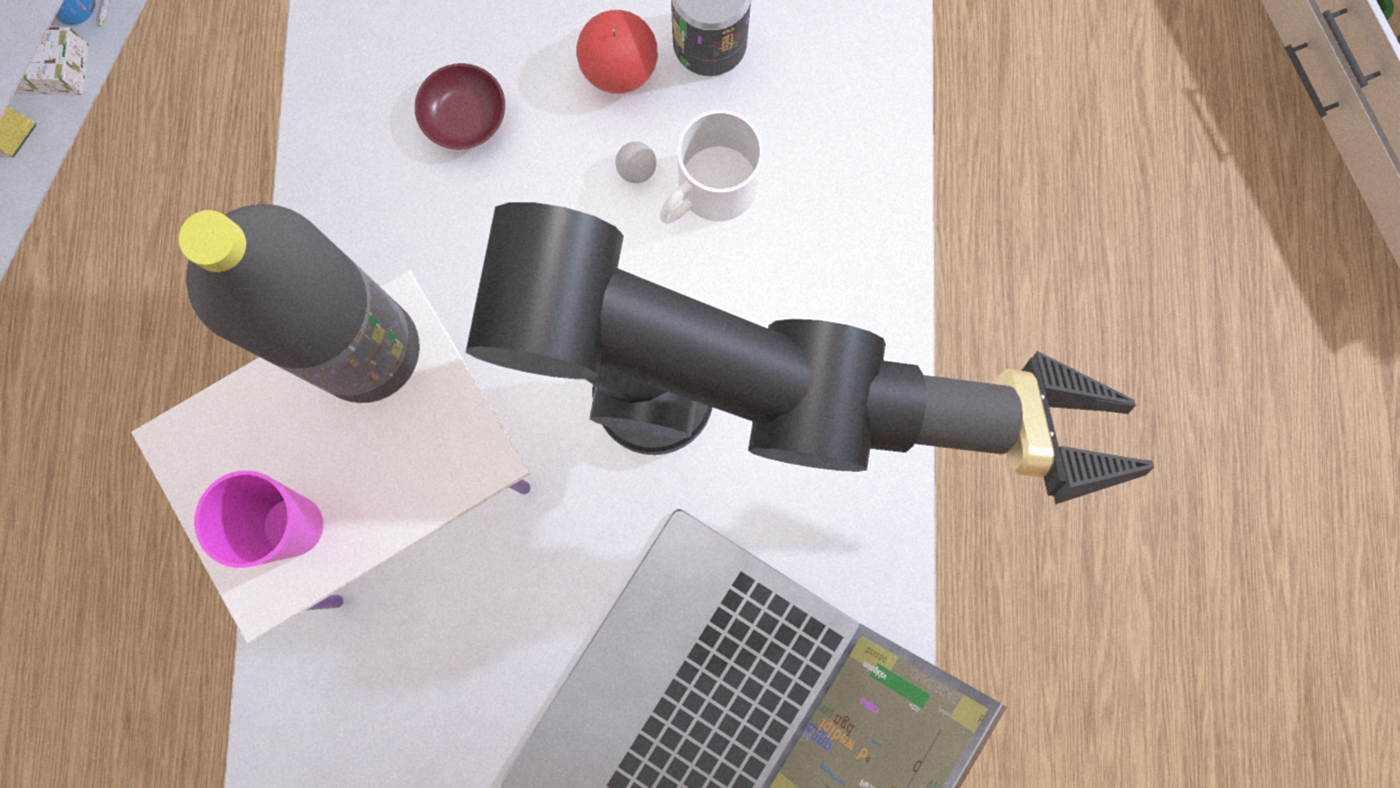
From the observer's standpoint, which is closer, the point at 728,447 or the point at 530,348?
the point at 530,348

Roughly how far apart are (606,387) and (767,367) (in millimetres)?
152

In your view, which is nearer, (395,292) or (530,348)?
(530,348)

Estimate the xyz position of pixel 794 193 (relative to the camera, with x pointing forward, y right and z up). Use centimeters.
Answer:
(117.3, 9.2, 19.5)

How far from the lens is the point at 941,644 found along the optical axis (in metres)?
2.011

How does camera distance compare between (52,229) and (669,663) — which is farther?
(52,229)

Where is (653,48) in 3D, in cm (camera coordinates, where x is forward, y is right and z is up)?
(114.0, -4.4, 32.7)

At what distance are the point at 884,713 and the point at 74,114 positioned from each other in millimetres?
1861

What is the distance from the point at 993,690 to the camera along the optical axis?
6.560 ft

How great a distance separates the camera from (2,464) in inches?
80.79

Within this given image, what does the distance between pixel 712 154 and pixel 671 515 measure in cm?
35.3

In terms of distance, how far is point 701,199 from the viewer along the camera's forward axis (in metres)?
1.113

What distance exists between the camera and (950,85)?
2.163m

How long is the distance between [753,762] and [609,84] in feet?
2.101

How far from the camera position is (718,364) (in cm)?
79.8

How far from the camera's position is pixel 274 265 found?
686 millimetres

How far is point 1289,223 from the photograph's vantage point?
6.973ft
